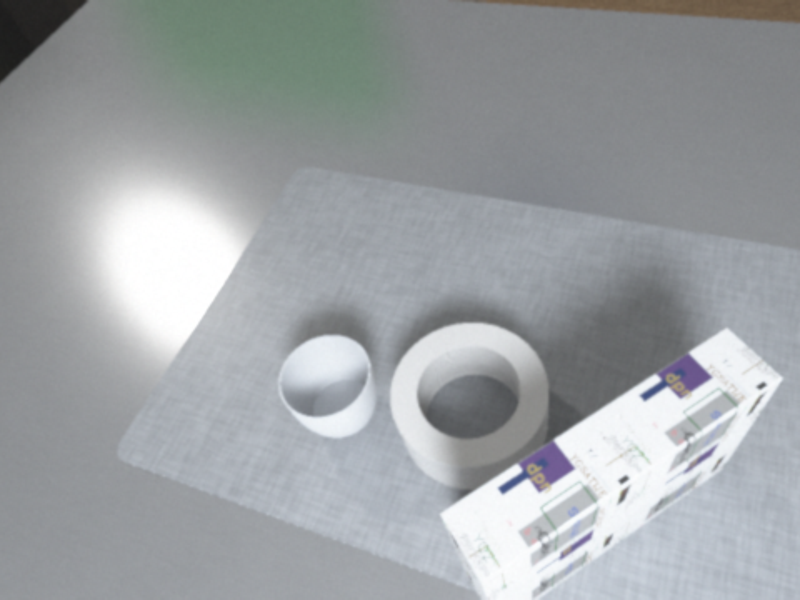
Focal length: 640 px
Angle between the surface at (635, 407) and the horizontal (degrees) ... 0 deg
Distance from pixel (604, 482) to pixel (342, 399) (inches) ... 10.1 inches
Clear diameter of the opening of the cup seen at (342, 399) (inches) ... 2.7 inches
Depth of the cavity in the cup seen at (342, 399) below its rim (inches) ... 2.2 inches
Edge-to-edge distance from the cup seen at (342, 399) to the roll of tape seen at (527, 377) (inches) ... 0.6 inches
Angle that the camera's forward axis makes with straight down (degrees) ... 36 deg
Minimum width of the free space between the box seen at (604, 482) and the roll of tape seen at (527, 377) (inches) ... 1.4 inches
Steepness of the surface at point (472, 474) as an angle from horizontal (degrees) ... 89 deg
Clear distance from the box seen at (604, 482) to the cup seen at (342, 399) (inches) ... 4.9 inches
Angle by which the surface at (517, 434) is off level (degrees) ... 1 deg
